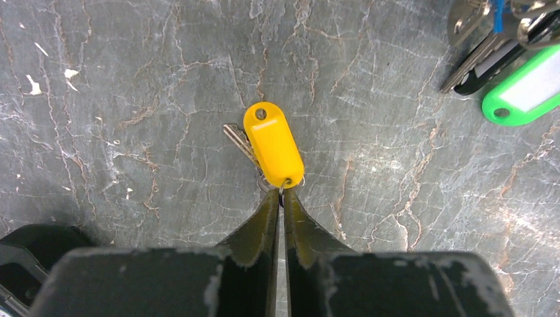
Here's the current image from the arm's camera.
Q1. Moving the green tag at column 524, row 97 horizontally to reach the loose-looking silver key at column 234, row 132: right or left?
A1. left

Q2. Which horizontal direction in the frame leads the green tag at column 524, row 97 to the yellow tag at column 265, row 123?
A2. left

